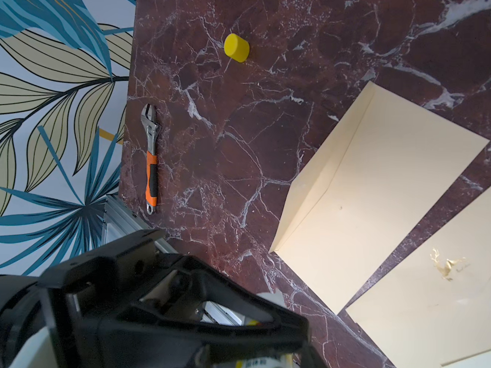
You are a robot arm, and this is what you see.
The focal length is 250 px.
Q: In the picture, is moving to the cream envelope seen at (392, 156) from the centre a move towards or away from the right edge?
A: Towards.
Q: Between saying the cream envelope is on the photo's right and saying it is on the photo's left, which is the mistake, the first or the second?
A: The second.
